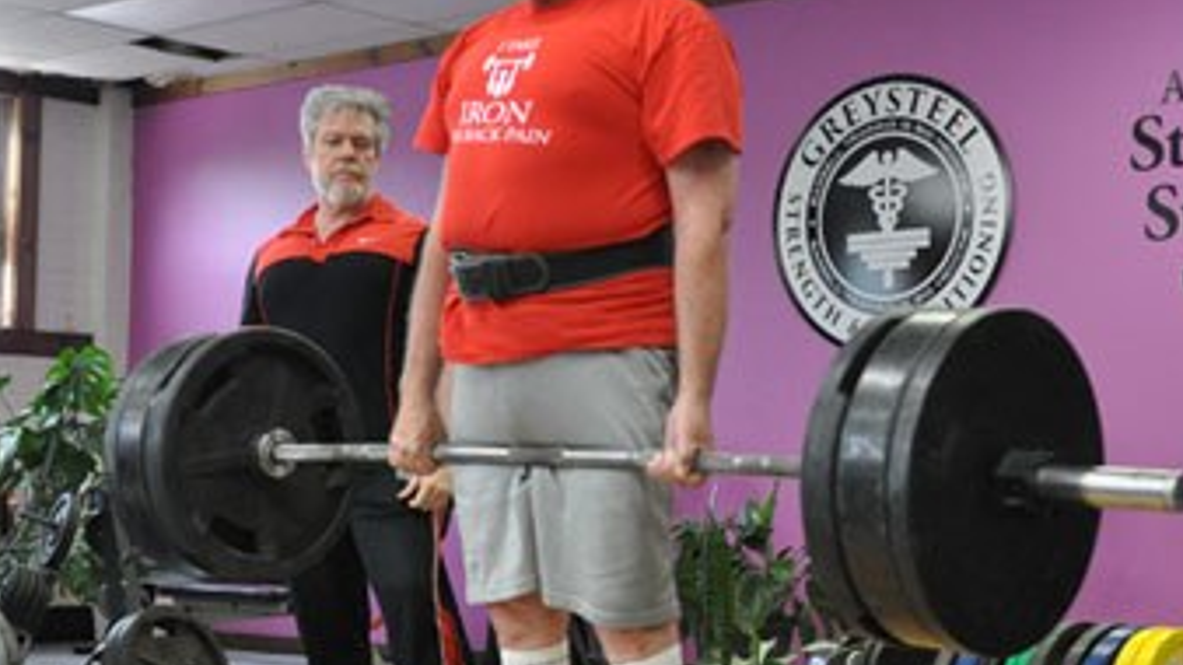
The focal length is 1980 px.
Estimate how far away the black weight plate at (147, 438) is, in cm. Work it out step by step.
Opposite edges: (190, 335), (164, 565)
Physical size ≈ 30.3 cm
Apparent size = √((190 − 164)² + (565 − 335)²) = 231 px
Depth = focal length × physical size ÷ apparent size = 1980 × 30.3 ÷ 231 = 259.7 cm
